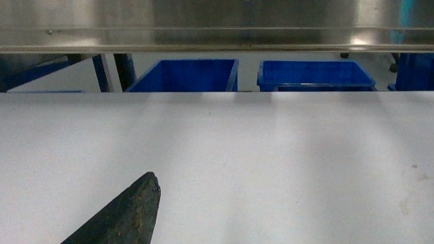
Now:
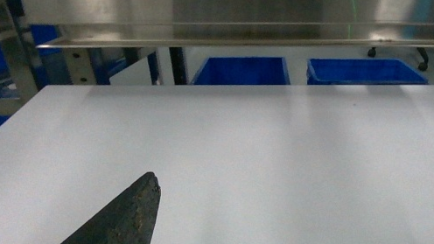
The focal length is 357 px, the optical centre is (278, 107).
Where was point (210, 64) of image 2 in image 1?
[161, 67]
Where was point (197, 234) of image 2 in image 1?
out of view
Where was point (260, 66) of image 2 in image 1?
[212, 69]
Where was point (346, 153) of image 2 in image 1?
[165, 169]
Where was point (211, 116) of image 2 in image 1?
[51, 128]
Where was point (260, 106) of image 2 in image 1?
[110, 116]
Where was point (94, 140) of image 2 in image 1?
out of view
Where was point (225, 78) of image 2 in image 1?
[177, 82]
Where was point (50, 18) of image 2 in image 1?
out of view
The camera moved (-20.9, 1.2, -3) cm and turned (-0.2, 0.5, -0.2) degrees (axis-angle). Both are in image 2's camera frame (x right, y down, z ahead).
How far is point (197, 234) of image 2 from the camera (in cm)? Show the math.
Same point in image 1: out of view, so can't triangulate
Estimated depth ≈ 32.0 cm
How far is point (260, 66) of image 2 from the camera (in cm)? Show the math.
Same point in image 1: (212, 69)
Lens distortion: small
With the camera's turn undone = (212, 69) rotated by (0.2, -0.5, 0.2) degrees = (209, 67)
Disparity in x = 209 - 260 = -51 px
Pixels from centre = 209 - 278 = -69 px
Depth = (focal length · move right - pixels from centre · move ahead) / disparity = (357 · (-20.9) - (-69) · (-3)) / (-51) = (-7461.3 - 207) / (-51) = -7668.3 / (-51) = 150.4 cm
